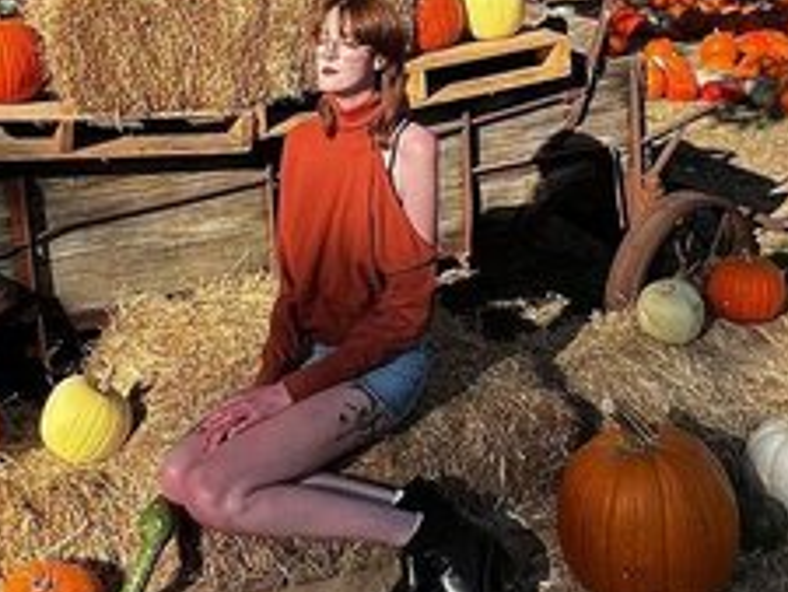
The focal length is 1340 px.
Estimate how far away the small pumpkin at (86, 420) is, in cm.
433.6
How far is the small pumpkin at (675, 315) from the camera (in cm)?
545.3
